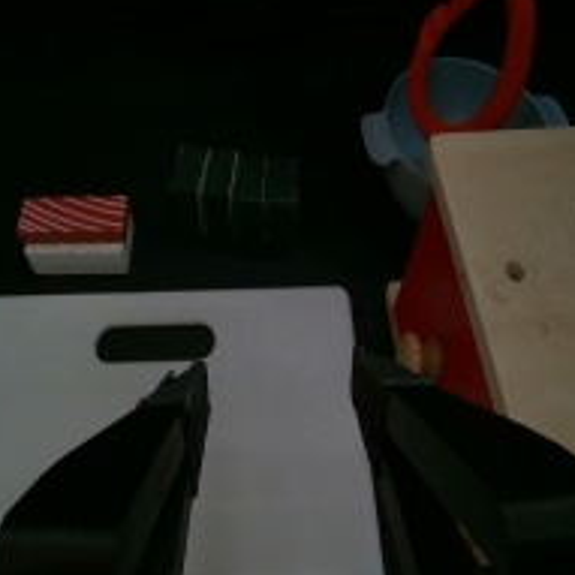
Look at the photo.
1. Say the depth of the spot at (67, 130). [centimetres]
About 38.1 centimetres
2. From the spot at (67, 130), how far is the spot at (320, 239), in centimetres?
About 22.1 centimetres
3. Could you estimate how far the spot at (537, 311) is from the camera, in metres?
About 0.196 metres
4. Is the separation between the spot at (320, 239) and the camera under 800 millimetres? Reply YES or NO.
YES
